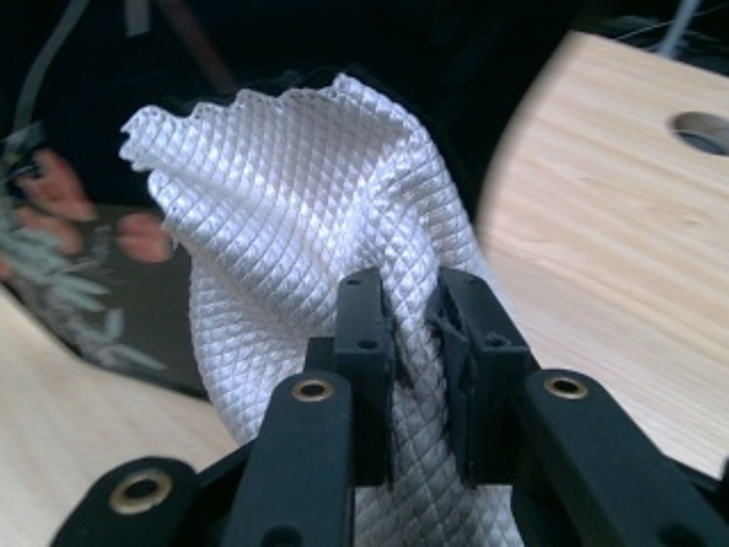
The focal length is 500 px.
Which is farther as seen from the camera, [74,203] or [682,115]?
[682,115]

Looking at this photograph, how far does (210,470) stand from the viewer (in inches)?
2.60

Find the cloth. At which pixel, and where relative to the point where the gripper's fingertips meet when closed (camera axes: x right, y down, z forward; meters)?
[306, 215], offset (-0.023, -0.022, 0.003)

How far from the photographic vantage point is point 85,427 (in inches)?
7.41

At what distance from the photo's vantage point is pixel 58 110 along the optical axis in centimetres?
12.7

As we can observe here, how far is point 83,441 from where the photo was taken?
0.606 feet

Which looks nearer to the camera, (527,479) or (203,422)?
(527,479)

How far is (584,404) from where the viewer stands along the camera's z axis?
0.215ft

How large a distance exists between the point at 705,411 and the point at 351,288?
182mm

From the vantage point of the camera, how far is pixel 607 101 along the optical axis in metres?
0.343

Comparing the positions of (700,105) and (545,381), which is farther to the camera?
(700,105)

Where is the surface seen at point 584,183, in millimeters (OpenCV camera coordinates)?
(128, -52, 286)

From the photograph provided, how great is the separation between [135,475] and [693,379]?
224mm

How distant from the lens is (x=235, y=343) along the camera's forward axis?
0.407 feet

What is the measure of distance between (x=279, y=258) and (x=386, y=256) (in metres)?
0.026

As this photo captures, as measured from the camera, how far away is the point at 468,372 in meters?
0.079

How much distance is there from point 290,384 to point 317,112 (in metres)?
0.061

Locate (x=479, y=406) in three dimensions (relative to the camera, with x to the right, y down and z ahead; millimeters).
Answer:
(18, 21, 76)
